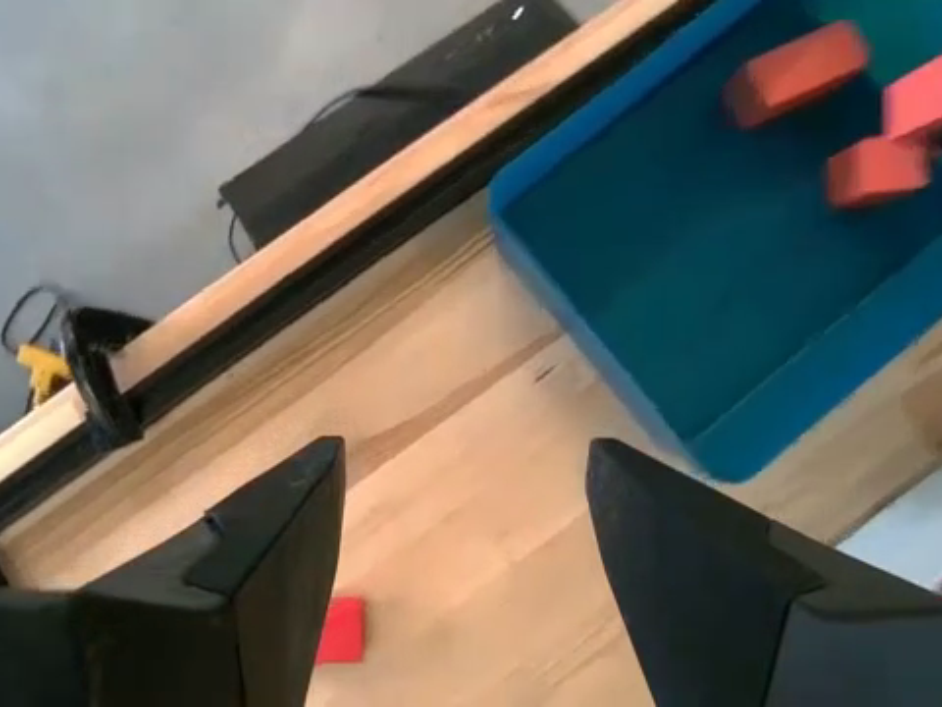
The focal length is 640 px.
Which image half, left or right, should the arm drop a lid in so it shares a side with the part of the blue rectangular bin at (736, 295)?
right
To back away from the red block at (880, 169), should the gripper move toward the left or right side of the image?
left
If the gripper visits the red block at (880, 169) and then comes home, is the homeward part of the trip rightward as seen from the wrist camera?
no
